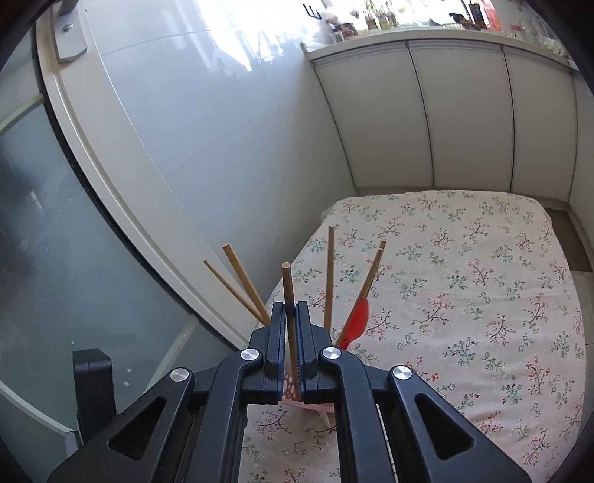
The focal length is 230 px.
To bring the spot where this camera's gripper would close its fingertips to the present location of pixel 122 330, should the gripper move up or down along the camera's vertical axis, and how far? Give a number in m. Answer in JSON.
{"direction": "down", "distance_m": 0.062}

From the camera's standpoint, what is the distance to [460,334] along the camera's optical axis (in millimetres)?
249

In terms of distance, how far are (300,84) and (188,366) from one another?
0.88 meters

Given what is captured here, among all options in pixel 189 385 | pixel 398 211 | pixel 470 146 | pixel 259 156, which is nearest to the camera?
pixel 189 385

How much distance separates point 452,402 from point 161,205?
17.45 inches

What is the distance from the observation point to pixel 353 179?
3.513 ft

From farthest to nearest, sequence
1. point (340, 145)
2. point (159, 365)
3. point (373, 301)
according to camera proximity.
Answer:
1. point (340, 145)
2. point (373, 301)
3. point (159, 365)

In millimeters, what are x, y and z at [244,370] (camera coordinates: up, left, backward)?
(-42, 16, -71)

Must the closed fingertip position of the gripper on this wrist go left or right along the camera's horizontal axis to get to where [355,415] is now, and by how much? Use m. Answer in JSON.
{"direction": "right", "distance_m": 0.017}

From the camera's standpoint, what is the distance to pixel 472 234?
350 millimetres

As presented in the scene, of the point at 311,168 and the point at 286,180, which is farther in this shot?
the point at 311,168

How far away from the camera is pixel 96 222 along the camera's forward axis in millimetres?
186

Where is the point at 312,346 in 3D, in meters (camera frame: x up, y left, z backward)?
(-0.038, -0.009, -0.085)

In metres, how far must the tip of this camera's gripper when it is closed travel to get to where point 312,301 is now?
0.28

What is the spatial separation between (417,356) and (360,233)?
0.29 meters

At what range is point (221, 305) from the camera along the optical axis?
323mm

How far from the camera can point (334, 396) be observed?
0.220 feet

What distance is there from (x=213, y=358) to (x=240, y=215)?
0.32 metres

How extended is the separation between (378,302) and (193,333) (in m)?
0.29

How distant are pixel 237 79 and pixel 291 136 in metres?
0.26

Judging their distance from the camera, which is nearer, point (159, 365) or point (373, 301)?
point (159, 365)

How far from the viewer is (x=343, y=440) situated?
0.04 m

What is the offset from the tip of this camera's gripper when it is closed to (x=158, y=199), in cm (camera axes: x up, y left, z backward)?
(9.7, 15.8, -10.4)

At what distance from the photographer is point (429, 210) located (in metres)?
0.44

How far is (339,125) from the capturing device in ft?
2.93

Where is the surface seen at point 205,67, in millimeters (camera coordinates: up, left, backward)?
(414, 191, -364)

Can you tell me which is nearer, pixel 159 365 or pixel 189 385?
pixel 189 385
